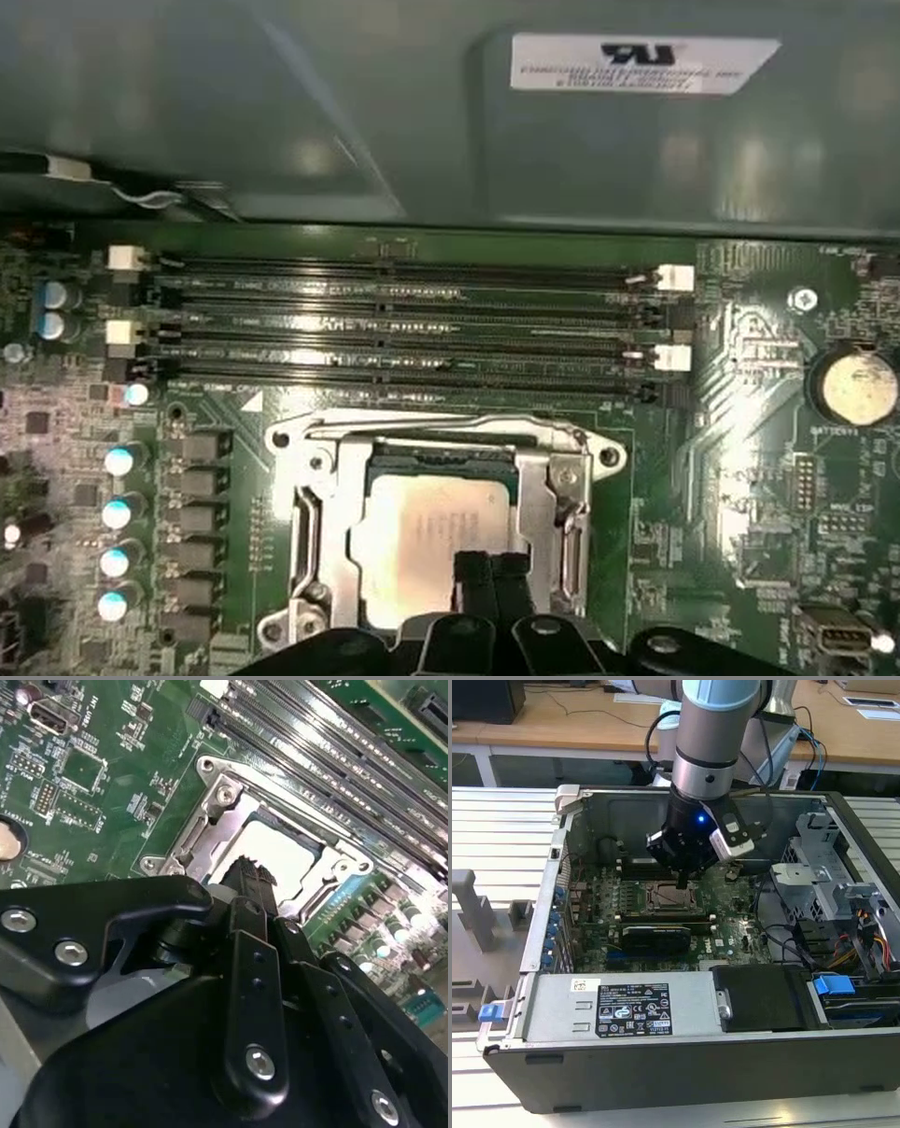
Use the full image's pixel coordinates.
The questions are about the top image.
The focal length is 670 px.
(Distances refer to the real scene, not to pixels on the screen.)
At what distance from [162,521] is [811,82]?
19.3cm

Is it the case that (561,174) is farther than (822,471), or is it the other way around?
(822,471)

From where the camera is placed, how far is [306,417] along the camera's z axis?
194 mm

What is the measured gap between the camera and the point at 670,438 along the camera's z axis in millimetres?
189

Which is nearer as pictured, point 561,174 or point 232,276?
point 561,174

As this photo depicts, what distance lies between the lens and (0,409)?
0.200 metres

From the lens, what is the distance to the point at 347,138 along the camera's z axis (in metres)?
0.120

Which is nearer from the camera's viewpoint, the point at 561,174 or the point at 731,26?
the point at 731,26

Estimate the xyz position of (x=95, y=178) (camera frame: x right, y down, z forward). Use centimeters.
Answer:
(-8.5, -3.8, 15.9)

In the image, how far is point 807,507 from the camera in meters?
0.188

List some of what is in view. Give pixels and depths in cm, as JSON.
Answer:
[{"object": "cpu cover", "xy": [439, 439], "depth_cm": 19.0}]

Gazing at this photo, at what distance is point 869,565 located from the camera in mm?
187

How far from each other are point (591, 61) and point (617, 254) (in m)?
0.111

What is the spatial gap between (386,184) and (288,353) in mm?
64

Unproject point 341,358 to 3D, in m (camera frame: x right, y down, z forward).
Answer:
(-0.031, 0.006, 0.193)

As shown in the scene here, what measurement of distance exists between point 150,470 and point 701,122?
0.570ft

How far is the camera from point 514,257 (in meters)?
0.190

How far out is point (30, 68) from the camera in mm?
95
